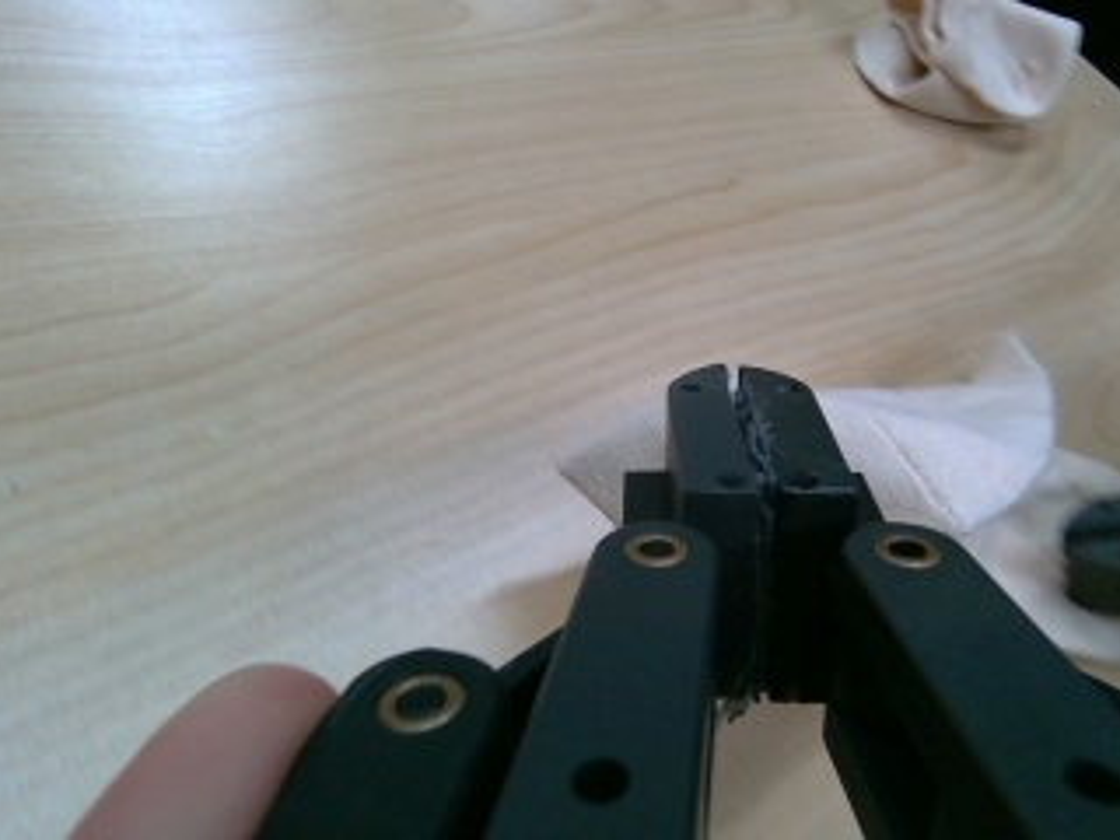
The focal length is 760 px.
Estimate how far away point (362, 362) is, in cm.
15.8
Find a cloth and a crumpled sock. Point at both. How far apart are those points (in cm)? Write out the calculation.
Cloth: pixel (950, 449), depth ~ 17.6 cm
Crumpled sock: pixel (967, 54), depth ~ 30.7 cm
Offset in the image plane ~ 16.6 cm
Depth offset = 30.7 - 17.6 = 13.1 cm
Distance = sqrt(offset in the image plane**2 + depth offset**2) = sqrt(16.6**2 + 13.1**2) = 21.1 cm
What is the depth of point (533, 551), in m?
0.149
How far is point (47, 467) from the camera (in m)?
0.125
